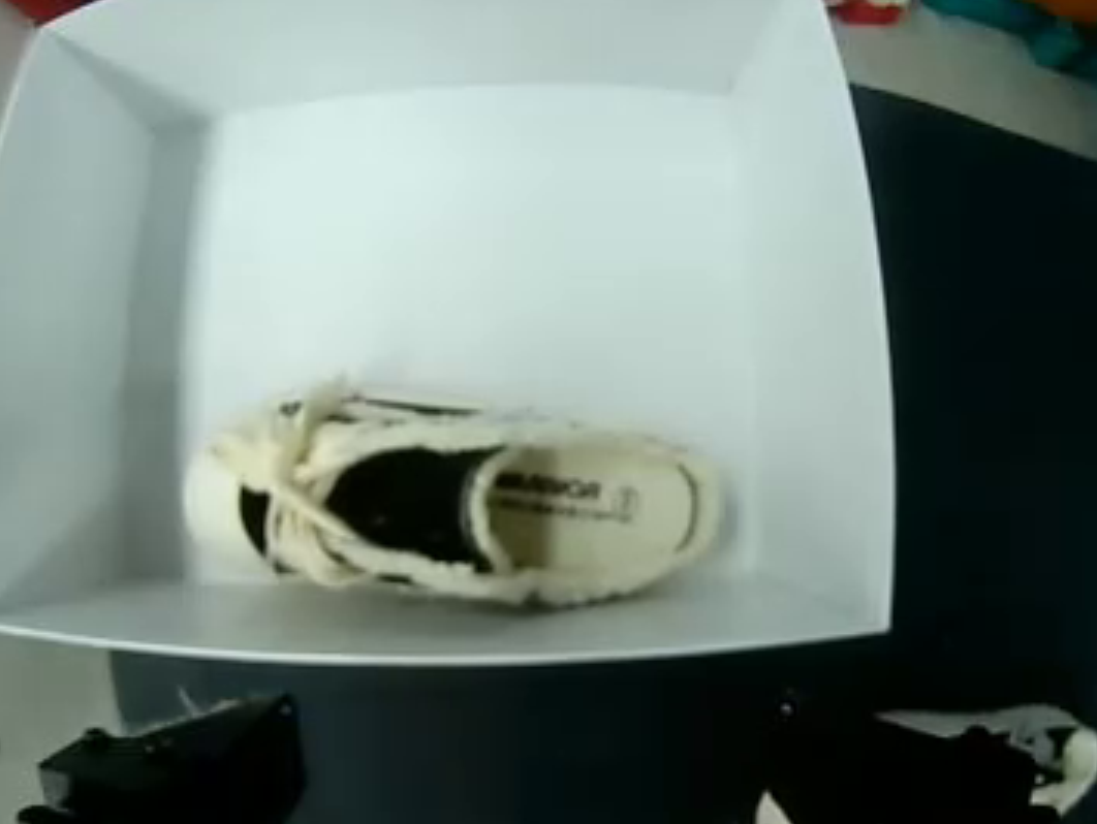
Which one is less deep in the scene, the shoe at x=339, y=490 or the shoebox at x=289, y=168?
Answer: the shoe
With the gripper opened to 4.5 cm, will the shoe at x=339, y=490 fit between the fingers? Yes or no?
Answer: no
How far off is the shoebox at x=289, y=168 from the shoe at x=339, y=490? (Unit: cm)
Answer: 20.7 cm
